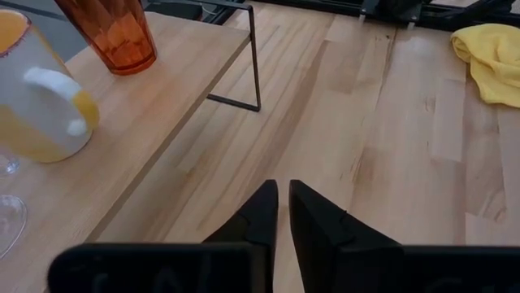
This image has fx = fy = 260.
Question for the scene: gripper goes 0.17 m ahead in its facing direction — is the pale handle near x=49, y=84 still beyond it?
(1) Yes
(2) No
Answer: (2)
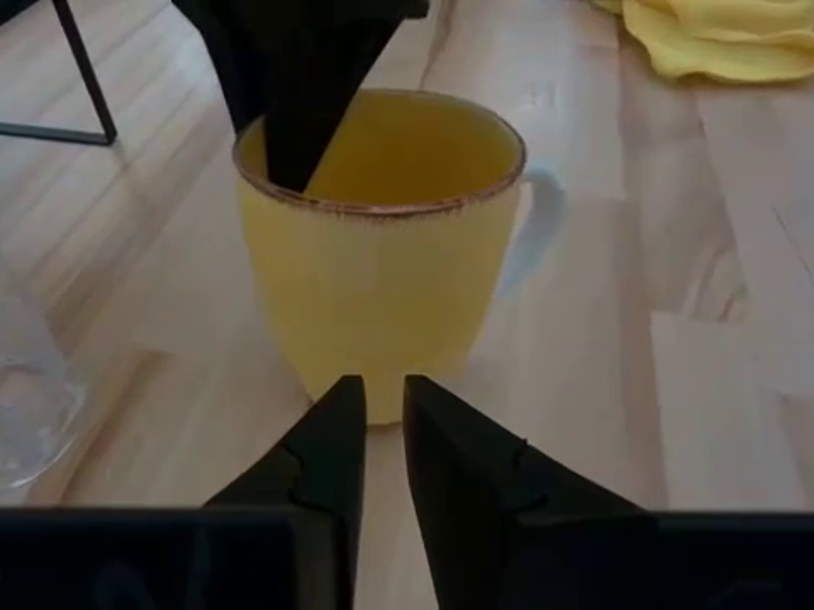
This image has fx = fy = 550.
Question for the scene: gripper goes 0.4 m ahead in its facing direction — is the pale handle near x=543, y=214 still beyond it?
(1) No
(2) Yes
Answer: (1)
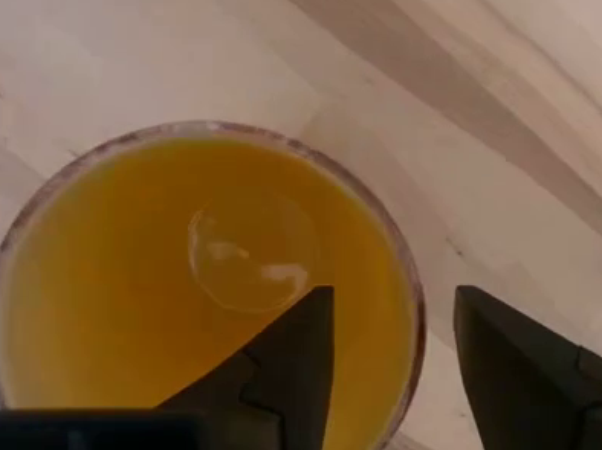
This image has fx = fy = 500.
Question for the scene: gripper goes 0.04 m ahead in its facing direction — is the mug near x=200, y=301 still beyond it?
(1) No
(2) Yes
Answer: (2)
